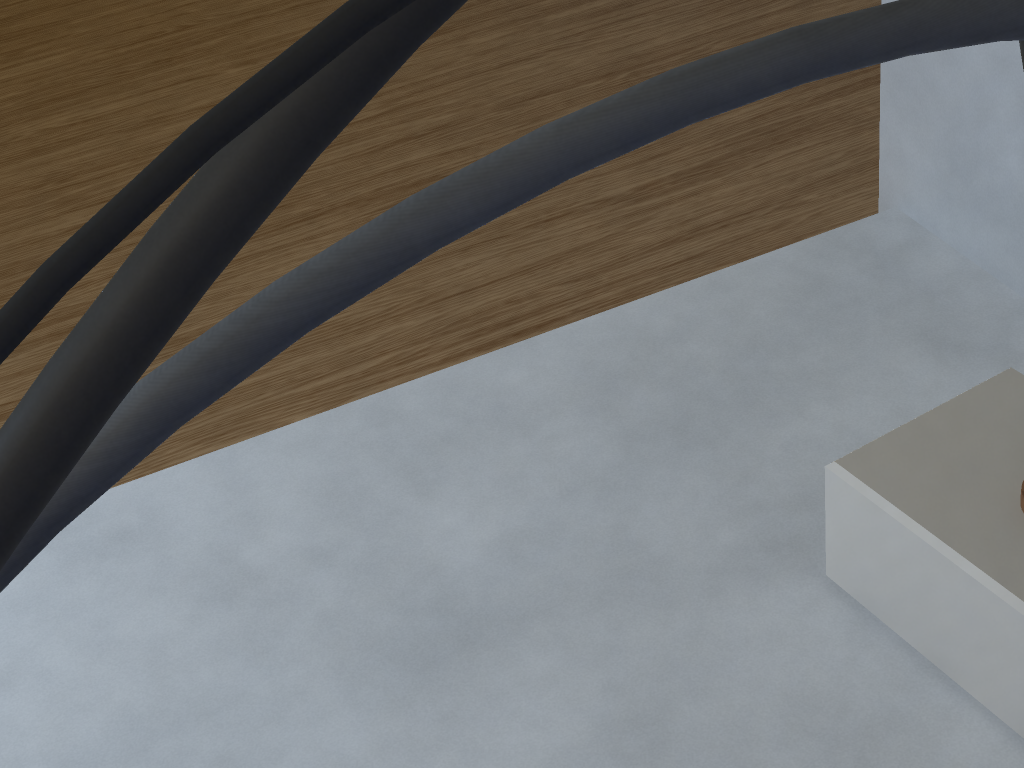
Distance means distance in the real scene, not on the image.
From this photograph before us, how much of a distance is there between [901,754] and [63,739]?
244 mm

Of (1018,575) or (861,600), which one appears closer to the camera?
(1018,575)

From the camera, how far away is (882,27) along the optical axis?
27.9 centimetres

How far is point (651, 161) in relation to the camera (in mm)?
2090

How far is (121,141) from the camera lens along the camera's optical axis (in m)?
2.349

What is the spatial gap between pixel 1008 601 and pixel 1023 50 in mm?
145

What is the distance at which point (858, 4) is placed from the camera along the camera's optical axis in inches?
94.61

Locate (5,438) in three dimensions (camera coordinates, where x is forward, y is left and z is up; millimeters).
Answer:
(216, 71, -8)

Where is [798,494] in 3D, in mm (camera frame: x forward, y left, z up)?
(511, -94, -36)

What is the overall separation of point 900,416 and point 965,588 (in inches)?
5.16

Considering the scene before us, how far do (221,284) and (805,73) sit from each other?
175.5 cm

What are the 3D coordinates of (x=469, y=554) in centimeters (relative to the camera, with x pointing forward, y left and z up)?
(50.9, 1.4, -5.6)

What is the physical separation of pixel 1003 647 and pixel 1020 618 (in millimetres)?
15

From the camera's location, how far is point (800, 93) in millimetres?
2192

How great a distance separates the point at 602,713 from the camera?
44.7cm

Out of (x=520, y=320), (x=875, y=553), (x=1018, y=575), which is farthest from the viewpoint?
(x=520, y=320)

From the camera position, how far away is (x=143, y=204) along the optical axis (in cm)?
17.4

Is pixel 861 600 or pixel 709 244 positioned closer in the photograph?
pixel 861 600

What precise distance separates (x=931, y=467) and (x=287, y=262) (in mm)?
1620

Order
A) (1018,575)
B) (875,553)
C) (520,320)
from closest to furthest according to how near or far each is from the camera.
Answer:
(1018,575), (875,553), (520,320)

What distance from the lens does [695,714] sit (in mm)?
443

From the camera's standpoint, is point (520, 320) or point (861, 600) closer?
point (861, 600)

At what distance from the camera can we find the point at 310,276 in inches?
9.99
